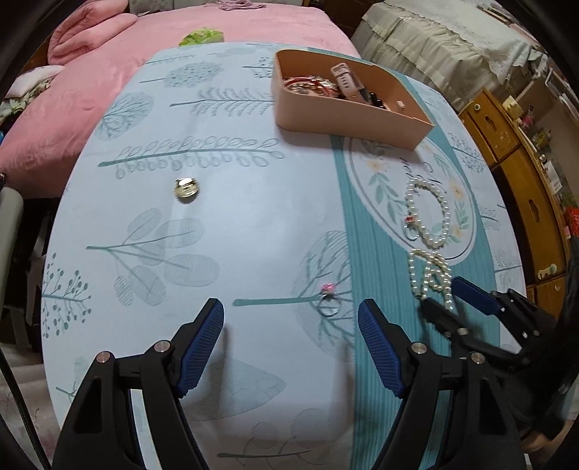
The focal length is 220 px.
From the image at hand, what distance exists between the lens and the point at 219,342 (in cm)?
13.3

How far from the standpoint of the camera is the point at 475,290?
0.487 feet

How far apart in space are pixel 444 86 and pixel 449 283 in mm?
1123

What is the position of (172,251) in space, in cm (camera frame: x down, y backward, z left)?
(0.4, -14.7, 8.5)

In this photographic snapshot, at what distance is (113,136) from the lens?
172mm

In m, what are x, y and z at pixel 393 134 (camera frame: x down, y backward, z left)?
(-0.127, -0.210, -0.120)

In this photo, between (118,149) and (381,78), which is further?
(381,78)

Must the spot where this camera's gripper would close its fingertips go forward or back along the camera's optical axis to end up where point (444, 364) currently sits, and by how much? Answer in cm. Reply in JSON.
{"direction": "back", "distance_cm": 7.3}

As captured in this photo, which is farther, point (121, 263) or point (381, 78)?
point (381, 78)

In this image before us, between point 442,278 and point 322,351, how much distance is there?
0.138 meters

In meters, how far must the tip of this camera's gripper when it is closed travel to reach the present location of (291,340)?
0.031

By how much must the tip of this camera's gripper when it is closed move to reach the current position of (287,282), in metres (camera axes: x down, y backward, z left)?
(-0.009, -0.024, 0.000)

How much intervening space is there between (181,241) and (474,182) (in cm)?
40.1

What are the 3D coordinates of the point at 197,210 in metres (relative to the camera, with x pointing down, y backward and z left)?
(-0.027, -0.160, 0.070)

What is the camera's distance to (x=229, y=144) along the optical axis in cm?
18.7

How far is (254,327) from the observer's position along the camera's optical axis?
14.0 cm

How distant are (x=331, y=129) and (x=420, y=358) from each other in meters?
0.216

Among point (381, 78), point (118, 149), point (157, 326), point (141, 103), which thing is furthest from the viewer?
point (381, 78)

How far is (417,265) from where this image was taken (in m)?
0.178

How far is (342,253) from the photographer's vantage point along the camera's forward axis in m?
0.168

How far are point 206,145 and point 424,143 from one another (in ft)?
0.928

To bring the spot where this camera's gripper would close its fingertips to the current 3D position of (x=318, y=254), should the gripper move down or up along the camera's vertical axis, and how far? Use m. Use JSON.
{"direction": "up", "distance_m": 0.028}

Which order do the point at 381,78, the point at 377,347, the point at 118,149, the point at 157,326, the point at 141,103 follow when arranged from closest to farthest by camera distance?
1. the point at 377,347
2. the point at 157,326
3. the point at 118,149
4. the point at 141,103
5. the point at 381,78

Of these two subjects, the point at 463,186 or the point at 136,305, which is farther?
the point at 463,186

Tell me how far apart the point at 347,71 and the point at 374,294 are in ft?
0.783

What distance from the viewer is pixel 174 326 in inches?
5.12

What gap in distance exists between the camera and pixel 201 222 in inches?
6.20
